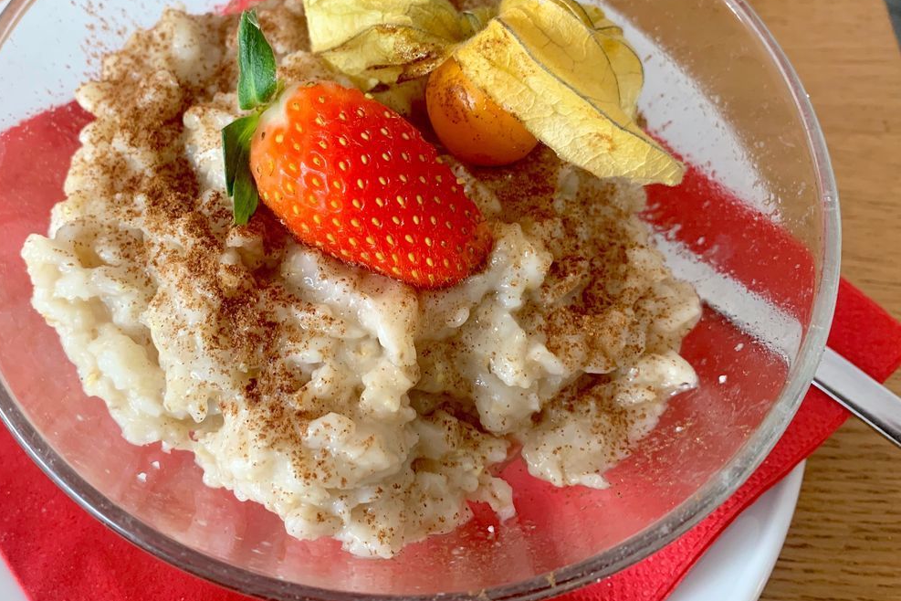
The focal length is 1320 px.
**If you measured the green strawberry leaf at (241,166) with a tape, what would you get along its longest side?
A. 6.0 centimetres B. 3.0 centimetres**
B

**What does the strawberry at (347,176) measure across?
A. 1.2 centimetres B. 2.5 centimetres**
B

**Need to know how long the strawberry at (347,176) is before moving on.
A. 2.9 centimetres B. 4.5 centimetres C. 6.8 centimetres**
B

